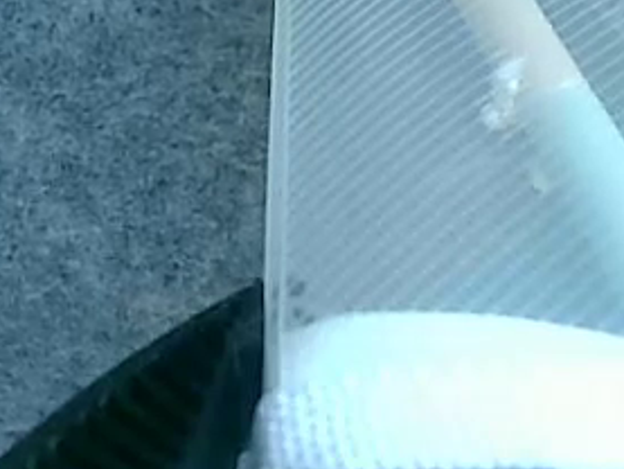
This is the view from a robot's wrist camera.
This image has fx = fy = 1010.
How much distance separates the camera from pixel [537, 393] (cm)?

10.1 cm.

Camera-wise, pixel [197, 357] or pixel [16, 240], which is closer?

Pixel [197, 357].

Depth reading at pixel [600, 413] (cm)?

10.0 cm.

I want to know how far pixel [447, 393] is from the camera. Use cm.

10.1 cm.

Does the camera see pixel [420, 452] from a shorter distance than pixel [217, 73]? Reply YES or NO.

YES.

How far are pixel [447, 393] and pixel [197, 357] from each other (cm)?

3.2 cm.

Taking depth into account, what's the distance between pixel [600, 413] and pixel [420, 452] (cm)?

1.8 cm.

